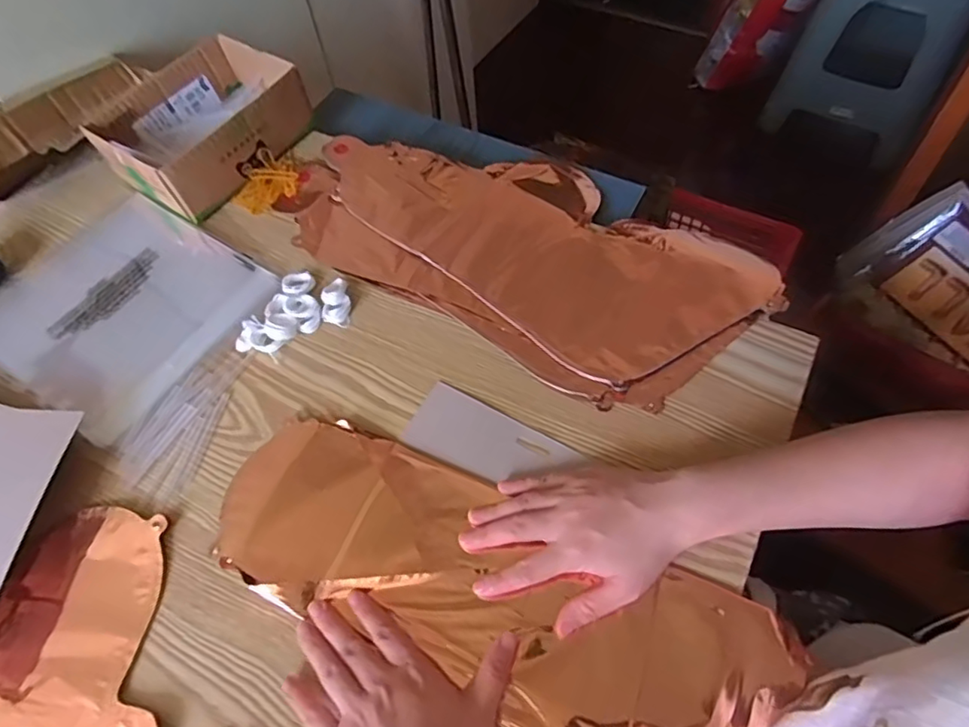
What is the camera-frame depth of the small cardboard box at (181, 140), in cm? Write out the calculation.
Edges: (134, 188), (286, 60)
Real span across the line of sight ~ 20.5 cm
Span in pixels = sqrt((286 - 134)**2 + (188 - 60)**2) = 199 px
Focal length ~ 590 px
Distance from the camera = focal length * real span / span in pixels = 590 * 20.5 / 199 = 60.8 cm
